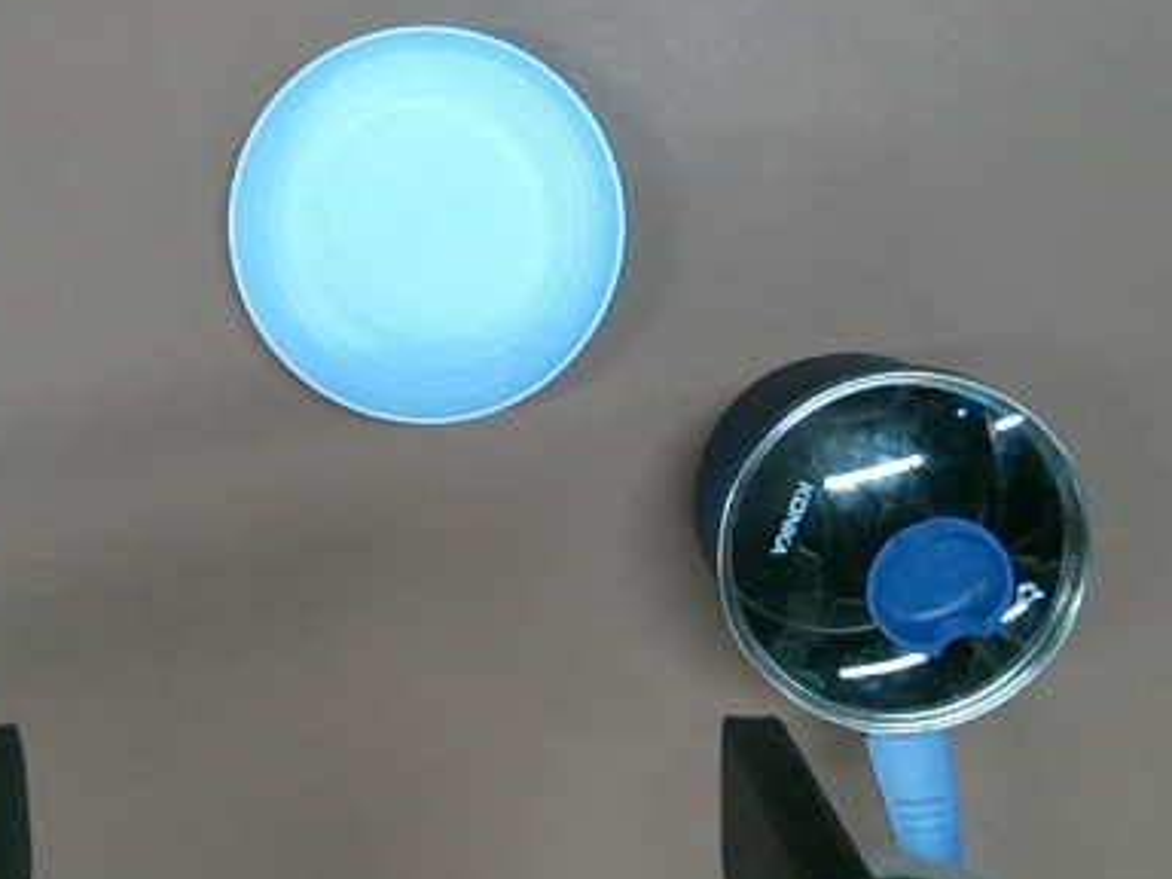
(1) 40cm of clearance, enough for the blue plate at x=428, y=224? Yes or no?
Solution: yes
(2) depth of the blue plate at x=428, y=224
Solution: From the viewpoint of this photo, the blue plate at x=428, y=224 is 24.0in away.
